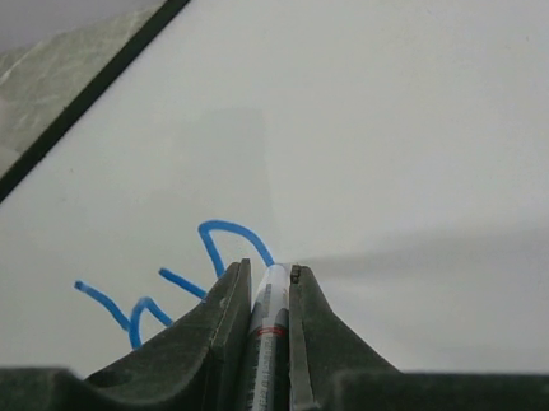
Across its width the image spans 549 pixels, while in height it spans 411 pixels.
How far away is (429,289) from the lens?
20.4cm

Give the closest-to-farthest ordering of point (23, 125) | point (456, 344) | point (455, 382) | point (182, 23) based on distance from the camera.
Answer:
point (455, 382) → point (182, 23) → point (456, 344) → point (23, 125)

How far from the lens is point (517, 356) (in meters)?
0.212

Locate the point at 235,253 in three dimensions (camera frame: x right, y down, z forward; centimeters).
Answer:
(-1.4, 1.7, 19.5)

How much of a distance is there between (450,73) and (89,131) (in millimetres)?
126

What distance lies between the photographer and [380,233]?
19.9cm

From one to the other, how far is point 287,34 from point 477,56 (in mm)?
68

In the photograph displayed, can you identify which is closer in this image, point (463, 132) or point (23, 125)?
point (463, 132)

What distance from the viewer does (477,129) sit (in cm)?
19.8

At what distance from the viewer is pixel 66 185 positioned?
7.39 inches

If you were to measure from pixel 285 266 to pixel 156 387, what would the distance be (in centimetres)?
12.8

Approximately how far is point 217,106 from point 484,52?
3.81 inches

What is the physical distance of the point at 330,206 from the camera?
0.644 ft

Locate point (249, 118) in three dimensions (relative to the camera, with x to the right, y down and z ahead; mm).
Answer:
(-9, -30, 189)

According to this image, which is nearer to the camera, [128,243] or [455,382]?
[455,382]

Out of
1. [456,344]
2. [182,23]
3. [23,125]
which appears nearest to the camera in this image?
[182,23]

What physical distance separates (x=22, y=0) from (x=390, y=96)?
1.990ft

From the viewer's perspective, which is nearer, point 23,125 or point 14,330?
point 14,330

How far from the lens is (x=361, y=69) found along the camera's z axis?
0.191m

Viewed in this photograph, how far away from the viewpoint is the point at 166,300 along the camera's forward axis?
196mm

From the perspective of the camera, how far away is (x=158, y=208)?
0.191 m

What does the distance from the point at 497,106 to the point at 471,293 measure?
70 millimetres

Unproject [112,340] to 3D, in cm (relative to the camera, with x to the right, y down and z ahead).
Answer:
(-5.7, 4.8, 19.6)
